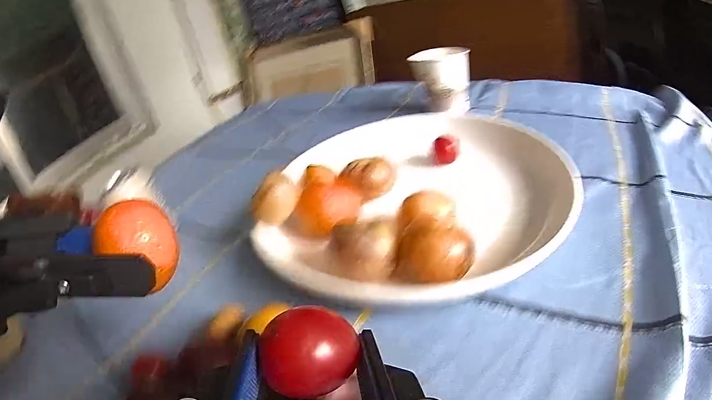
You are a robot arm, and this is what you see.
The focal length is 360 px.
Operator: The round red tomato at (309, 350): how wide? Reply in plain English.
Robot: 0.03 m
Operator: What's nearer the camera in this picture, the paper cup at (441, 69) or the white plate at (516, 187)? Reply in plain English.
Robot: The nearer one is the white plate.
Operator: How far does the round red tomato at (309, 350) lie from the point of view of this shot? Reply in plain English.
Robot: 0.10 m.
